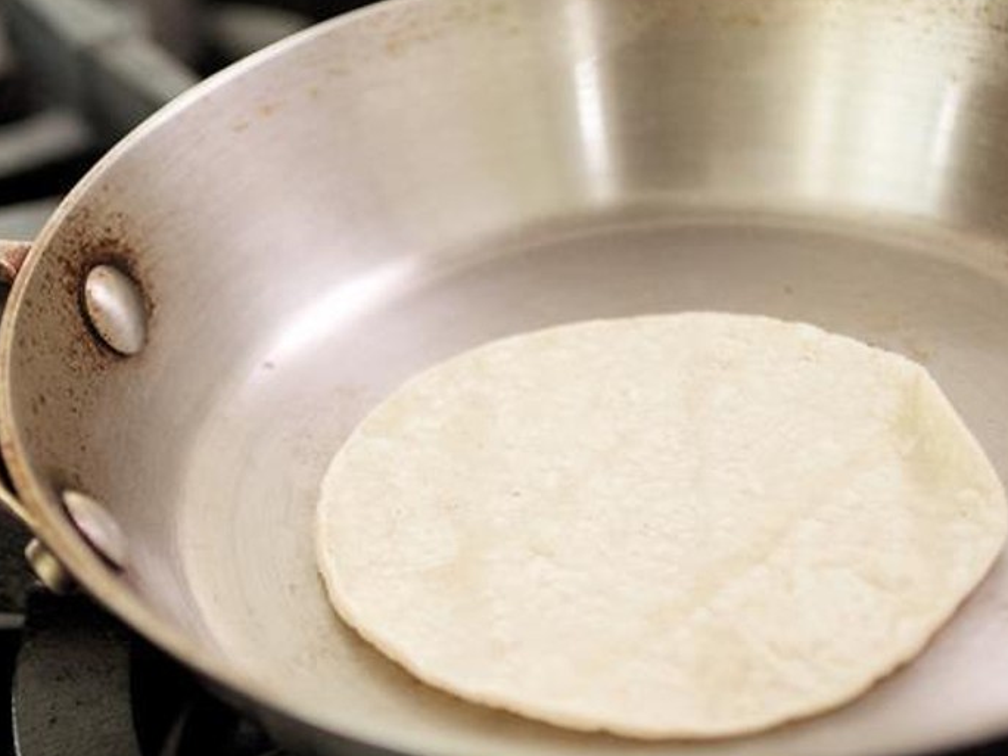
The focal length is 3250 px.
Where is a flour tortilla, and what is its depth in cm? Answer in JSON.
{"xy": [660, 520], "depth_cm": 63.9}
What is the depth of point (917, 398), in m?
0.659
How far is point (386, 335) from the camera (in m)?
0.714
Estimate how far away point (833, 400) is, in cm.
66.4
